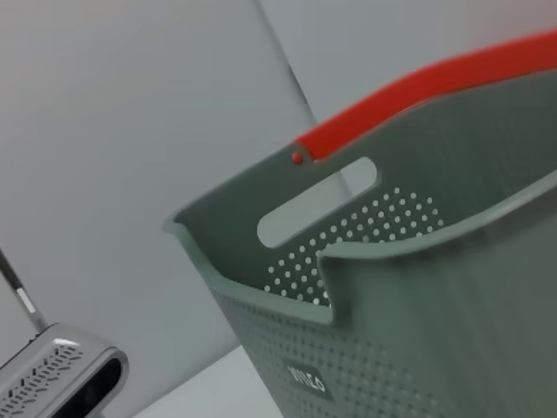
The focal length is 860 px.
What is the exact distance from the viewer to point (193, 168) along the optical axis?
0.901 meters

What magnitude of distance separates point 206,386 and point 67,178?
24.8 centimetres

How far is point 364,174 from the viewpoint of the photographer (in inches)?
37.14

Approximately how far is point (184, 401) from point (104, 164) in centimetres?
25.0

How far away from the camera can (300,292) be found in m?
0.661

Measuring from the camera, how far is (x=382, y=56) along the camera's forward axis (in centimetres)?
79.8

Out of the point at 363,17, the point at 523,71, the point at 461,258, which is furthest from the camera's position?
the point at 363,17

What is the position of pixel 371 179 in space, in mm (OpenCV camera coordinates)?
(102, -32, 940)

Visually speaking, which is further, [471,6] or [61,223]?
[61,223]

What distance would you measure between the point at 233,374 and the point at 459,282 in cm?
55.6

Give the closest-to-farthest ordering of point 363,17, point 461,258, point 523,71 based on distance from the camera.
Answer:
point 461,258 → point 523,71 → point 363,17

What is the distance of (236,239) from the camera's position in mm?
640

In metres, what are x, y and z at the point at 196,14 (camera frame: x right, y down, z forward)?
(-0.084, -0.200, 0.896)

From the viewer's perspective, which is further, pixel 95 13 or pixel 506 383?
pixel 95 13

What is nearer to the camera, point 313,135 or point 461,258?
point 461,258

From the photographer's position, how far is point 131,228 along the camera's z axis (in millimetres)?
878

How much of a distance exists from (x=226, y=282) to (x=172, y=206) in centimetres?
38.5

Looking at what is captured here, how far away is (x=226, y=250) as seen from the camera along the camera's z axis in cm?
63.4

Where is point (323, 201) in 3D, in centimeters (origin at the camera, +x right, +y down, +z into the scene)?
(5.0, -0.9, 96.3)

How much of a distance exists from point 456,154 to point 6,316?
458 millimetres

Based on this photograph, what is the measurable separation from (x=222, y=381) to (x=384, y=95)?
33.5 centimetres

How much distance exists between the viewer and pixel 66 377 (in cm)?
39.7

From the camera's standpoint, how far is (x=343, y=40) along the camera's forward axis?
32.93 inches
